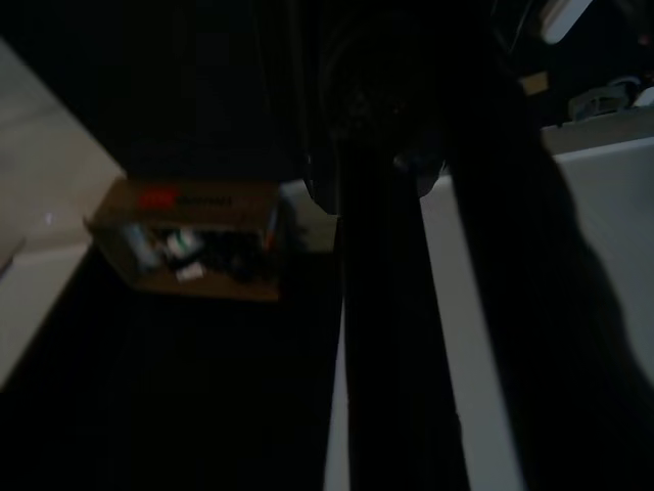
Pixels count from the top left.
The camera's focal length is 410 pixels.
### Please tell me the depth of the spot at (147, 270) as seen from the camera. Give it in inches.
39.4 inches

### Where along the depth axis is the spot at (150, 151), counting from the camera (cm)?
83.0 centimeters

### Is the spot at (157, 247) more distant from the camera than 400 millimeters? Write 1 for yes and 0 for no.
1

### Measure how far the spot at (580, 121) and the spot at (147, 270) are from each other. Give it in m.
0.969 meters

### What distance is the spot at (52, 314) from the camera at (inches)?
35.5 inches

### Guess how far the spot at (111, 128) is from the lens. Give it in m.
0.800 meters

